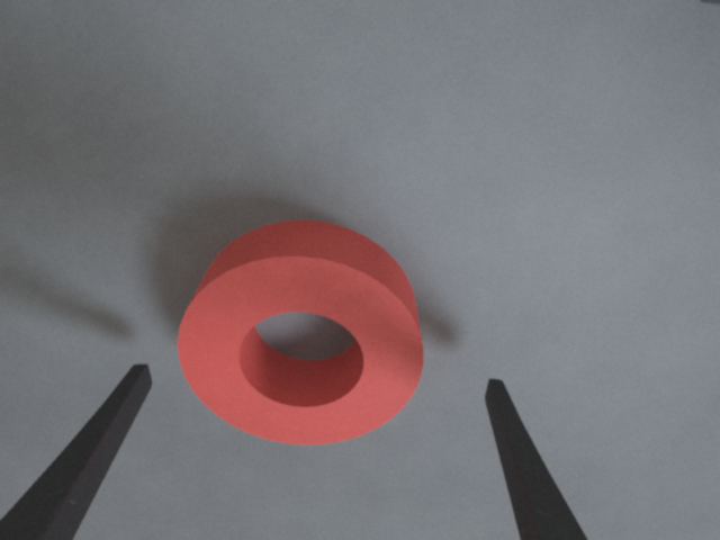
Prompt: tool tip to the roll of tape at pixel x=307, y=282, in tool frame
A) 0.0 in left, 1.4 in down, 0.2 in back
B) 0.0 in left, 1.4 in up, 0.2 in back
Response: B

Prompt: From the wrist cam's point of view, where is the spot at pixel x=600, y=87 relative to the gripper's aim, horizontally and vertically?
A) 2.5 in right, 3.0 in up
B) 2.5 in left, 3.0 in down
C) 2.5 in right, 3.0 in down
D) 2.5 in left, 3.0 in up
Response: A

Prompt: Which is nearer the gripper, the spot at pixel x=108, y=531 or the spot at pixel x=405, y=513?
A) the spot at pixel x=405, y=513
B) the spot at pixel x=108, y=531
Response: A

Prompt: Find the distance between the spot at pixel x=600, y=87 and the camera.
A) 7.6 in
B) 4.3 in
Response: B

